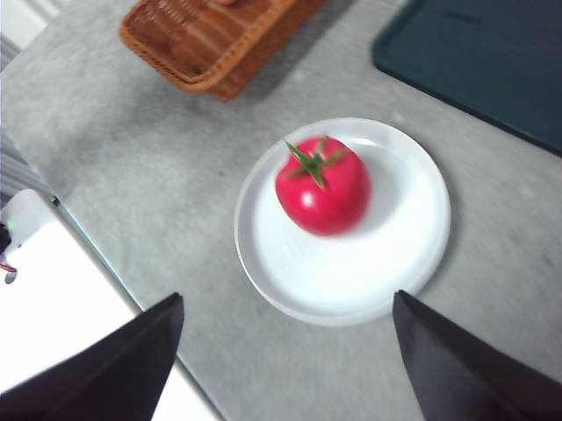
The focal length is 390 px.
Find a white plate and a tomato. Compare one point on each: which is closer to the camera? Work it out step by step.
White plate: at (340, 280), depth ≈ 33.3 cm
Tomato: at (322, 184), depth ≈ 30.2 cm
Comparison: 30.2 < 33.3
Closer to the camera: tomato
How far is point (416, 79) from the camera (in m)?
0.376
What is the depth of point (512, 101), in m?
0.339
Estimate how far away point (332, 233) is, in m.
0.319
